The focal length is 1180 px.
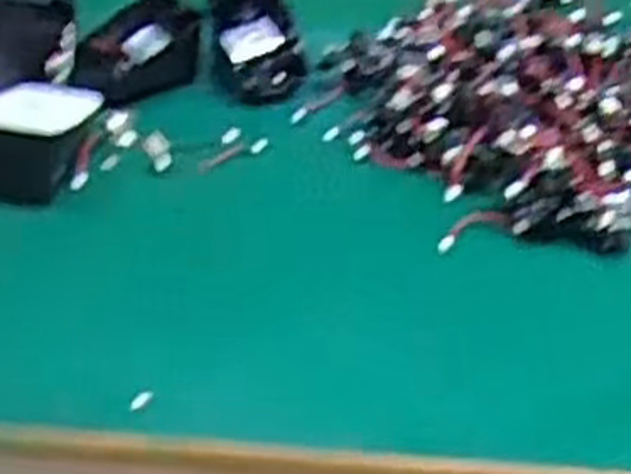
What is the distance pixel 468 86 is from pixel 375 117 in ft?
0.154

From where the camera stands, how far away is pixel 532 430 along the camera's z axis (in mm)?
700

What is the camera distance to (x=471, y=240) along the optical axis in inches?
21.37

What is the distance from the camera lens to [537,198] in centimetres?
53.0

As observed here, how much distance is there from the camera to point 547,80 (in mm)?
558

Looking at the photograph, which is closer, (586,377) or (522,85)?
(522,85)

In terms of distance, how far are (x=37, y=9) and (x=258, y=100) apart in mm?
120

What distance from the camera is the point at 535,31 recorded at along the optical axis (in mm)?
571

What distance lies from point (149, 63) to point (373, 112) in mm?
116

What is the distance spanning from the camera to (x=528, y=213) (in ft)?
1.733

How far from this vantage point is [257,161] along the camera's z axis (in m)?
0.561

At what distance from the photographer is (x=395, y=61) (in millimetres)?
594

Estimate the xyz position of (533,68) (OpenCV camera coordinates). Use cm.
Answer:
(10.3, -8.0, 55.8)

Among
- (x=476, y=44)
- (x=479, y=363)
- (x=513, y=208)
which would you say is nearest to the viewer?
(x=513, y=208)

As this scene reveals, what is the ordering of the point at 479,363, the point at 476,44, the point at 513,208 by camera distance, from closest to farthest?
1. the point at 513,208
2. the point at 476,44
3. the point at 479,363

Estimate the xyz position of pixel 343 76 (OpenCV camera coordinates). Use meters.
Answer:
(0.015, -0.084, 0.616)

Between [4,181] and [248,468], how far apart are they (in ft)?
0.628

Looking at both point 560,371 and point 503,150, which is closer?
point 503,150

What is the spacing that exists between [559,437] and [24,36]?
1.272ft

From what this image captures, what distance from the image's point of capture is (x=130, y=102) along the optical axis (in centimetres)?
57.5

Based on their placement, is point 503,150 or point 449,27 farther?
point 449,27

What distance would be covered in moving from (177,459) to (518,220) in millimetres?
201

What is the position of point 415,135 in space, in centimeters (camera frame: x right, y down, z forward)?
(4.8, -4.8, 55.9)
